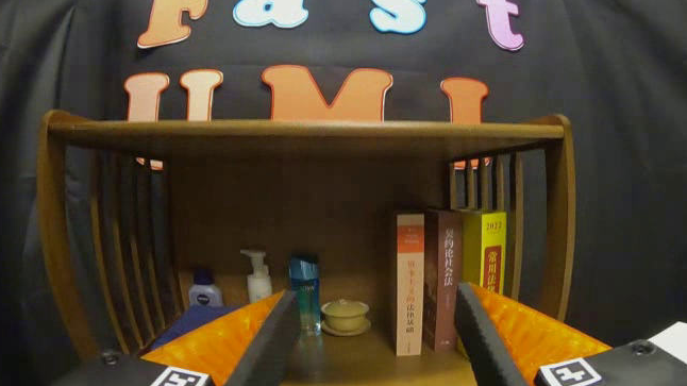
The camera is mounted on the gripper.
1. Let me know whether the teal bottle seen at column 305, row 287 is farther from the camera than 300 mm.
Yep
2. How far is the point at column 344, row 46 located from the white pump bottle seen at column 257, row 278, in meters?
0.770 m
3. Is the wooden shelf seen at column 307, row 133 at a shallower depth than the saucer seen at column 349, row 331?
Yep
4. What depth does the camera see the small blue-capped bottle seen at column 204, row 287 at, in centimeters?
61.1 cm
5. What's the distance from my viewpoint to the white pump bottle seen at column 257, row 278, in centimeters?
62.4 cm
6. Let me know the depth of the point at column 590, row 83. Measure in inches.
42.4 in
